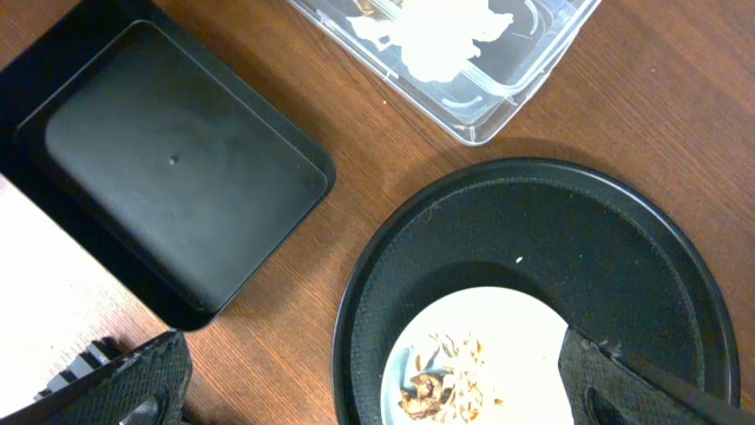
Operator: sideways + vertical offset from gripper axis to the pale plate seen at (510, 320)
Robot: You'd move 4.7 in right and 6.6 in down.
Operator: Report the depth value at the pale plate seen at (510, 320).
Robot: The pale plate sits about 13.6 in away.
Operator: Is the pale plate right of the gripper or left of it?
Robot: Right, as far as I can tell.
